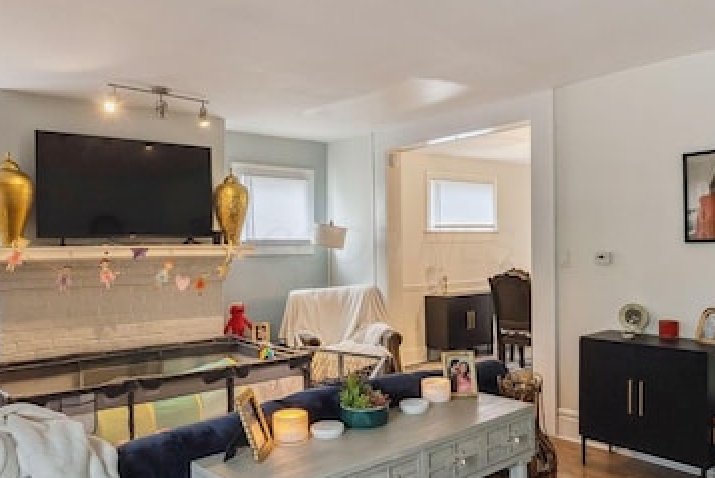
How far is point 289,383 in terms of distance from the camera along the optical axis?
3826 millimetres

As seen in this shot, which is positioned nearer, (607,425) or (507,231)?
(607,425)

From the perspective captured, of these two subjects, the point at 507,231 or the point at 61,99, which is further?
the point at 507,231

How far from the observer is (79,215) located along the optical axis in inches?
170

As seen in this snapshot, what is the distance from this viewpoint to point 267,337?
5081 millimetres

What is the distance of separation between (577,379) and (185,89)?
321 centimetres

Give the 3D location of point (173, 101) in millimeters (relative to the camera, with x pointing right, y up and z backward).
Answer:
(-1300, 980, -4467)

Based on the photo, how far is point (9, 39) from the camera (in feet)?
10.2

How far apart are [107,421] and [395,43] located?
239 cm

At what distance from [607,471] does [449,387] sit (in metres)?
1.79

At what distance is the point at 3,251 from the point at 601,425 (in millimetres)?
3735

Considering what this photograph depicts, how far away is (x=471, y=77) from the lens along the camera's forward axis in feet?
12.4

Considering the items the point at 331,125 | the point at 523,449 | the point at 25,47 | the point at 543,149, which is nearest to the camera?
the point at 523,449

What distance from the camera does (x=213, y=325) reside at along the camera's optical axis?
4.97m

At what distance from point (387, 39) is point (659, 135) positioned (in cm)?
172

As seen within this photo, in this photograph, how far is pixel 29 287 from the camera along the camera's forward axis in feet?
13.8

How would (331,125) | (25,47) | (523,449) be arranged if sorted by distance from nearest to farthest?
(523,449) → (25,47) → (331,125)

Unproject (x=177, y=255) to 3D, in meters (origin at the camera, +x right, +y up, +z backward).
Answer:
(-1.31, -0.12, -4.59)

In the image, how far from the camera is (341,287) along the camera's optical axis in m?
5.94

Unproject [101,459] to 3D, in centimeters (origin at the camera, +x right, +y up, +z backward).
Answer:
(-65, -56, -160)

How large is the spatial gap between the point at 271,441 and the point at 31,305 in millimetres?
3103

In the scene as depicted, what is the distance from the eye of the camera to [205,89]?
13.6ft

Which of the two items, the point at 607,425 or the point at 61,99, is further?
the point at 61,99
